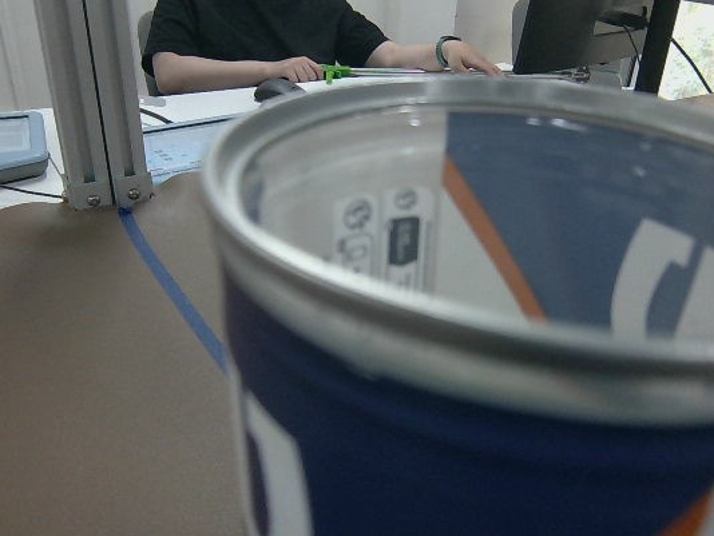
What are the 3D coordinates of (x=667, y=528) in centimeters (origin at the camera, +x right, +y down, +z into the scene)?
(7.2, 6.1, 14.3)

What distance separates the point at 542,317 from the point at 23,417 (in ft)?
0.89

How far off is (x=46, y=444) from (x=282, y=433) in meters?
0.23

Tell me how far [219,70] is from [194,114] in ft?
0.72

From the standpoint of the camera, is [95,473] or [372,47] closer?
[95,473]

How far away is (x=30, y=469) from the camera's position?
296mm

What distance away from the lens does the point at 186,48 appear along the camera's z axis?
1.33m

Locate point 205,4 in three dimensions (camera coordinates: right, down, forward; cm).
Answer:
(-32.8, -57.0, 134.2)

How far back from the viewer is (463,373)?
11.1 cm

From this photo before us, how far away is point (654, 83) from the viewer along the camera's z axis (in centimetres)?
103.5

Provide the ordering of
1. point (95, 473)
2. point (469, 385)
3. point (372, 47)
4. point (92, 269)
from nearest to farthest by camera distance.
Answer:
point (469, 385), point (95, 473), point (92, 269), point (372, 47)

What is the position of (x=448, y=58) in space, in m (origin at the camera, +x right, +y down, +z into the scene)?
(0.206, -0.472, 1.383)

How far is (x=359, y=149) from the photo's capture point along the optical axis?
0.17 meters

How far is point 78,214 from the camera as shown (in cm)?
51.9

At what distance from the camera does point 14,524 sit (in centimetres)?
27.0

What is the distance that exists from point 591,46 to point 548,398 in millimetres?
1057

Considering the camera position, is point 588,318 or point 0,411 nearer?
point 588,318

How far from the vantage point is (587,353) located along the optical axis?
4.60 inches

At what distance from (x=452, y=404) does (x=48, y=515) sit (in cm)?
23.7

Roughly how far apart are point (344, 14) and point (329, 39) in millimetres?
83

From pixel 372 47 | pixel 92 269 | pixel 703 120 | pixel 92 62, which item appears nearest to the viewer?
pixel 703 120

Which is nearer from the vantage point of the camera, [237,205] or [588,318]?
[237,205]

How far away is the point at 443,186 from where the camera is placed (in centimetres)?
18.3
